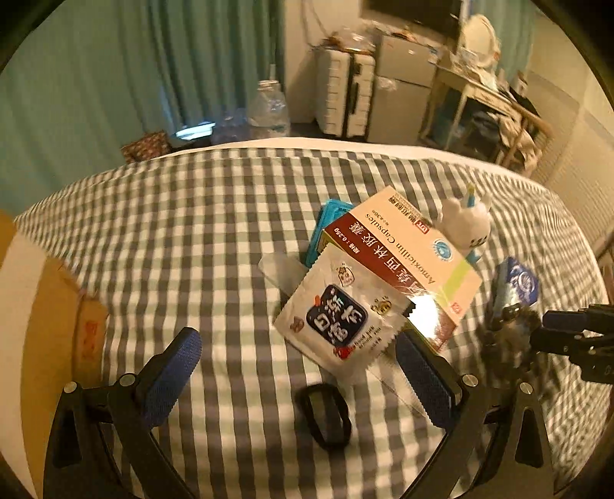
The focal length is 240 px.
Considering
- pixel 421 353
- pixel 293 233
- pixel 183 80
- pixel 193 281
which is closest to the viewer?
pixel 421 353

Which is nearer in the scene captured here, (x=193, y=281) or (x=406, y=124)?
(x=193, y=281)

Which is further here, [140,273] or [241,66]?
[241,66]

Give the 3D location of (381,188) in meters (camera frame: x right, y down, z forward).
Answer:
(0.077, -0.069, 0.203)

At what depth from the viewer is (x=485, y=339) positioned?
0.453 feet

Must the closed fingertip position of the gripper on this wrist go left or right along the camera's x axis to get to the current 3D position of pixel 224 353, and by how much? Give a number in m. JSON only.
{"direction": "left", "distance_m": 0.047}

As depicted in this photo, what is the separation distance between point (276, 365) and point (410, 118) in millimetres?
1672

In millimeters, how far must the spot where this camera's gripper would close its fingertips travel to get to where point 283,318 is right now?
17

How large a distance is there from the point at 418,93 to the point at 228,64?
1.30 meters

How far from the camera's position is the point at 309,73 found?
4.168ft

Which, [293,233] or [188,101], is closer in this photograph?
[293,233]

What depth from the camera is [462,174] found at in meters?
0.20

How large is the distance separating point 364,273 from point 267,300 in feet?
0.22

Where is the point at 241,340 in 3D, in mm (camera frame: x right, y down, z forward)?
(-36, 49, 142)

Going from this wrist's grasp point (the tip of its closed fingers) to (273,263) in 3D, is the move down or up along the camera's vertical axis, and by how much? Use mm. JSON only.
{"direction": "up", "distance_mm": 34}

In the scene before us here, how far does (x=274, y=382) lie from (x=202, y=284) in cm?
8.5

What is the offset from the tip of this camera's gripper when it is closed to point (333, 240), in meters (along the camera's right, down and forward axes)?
(0.021, -0.048, 0.007)

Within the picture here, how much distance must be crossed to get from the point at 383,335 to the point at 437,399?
2.39 inches

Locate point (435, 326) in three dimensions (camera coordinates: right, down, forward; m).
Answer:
(0.080, 0.037, 0.118)

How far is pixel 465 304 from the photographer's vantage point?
0.12m

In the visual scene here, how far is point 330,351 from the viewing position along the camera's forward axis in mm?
131

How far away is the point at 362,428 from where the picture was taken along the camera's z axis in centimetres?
11.3

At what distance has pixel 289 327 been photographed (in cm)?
14.2

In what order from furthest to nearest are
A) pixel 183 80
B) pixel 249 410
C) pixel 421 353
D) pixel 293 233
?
pixel 183 80 > pixel 293 233 > pixel 249 410 > pixel 421 353

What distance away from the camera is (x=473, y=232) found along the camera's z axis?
13.4 cm

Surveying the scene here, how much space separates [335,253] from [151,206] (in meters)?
0.18

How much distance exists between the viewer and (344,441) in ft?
0.36
